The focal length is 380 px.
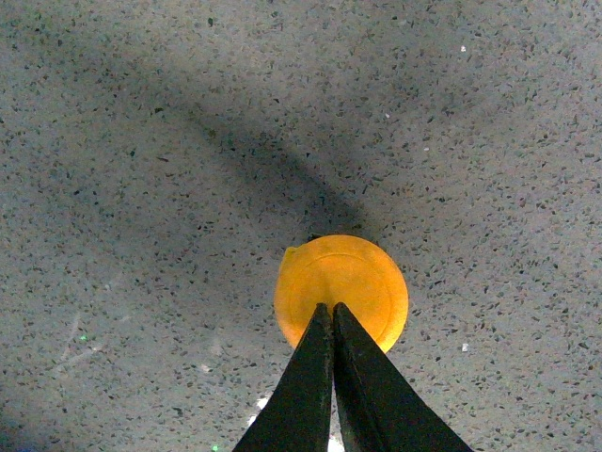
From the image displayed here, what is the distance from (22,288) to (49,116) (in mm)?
85

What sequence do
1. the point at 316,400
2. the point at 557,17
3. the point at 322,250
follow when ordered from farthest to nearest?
1. the point at 557,17
2. the point at 322,250
3. the point at 316,400

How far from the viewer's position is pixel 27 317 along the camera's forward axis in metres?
0.182

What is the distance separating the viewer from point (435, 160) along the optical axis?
166mm

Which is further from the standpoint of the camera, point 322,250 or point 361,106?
point 361,106

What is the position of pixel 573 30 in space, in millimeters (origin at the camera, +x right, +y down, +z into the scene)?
(118, -87, 161)

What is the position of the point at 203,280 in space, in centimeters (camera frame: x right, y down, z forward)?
(-4.6, 2.3, 17.5)

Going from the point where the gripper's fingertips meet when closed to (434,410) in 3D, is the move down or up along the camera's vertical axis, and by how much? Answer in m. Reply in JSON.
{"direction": "down", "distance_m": 0.058}

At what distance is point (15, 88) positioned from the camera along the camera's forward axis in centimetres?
18.1

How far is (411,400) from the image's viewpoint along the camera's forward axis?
0.066 meters

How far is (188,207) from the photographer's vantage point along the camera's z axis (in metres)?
0.175

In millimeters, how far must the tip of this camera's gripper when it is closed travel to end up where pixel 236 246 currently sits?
83

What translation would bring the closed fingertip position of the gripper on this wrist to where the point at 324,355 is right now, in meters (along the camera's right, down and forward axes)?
(-0.003, 0.003, -0.024)

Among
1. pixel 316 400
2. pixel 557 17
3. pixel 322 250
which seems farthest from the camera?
pixel 557 17

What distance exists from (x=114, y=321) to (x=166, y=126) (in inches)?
3.79

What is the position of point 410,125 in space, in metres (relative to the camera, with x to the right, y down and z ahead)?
(0.049, -0.047, 0.166)

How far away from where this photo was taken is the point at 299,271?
0.331 ft

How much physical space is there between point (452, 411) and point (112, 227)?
0.585 ft

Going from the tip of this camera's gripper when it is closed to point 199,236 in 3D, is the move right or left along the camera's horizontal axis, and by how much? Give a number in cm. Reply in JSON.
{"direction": "left", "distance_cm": 5.5}

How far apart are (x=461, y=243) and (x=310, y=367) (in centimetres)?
11.7

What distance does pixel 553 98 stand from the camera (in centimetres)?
16.2

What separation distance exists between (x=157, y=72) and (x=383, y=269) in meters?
0.145

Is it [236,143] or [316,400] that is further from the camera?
[236,143]

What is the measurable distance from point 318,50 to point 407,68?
4.1 centimetres

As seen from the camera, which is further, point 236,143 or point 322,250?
point 236,143

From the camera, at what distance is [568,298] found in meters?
0.161

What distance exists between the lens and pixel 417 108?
0.545ft
